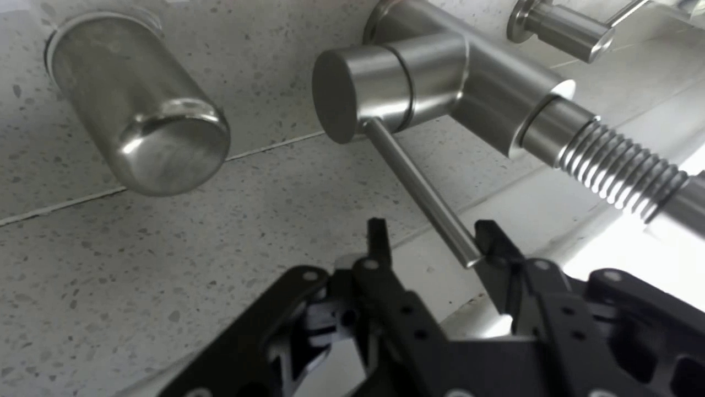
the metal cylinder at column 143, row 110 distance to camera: 13 centimetres
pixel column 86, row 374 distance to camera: 14 centimetres
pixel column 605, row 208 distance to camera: 23 centimetres
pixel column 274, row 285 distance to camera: 11 centimetres
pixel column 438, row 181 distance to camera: 27 centimetres
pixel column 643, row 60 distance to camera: 54 centimetres
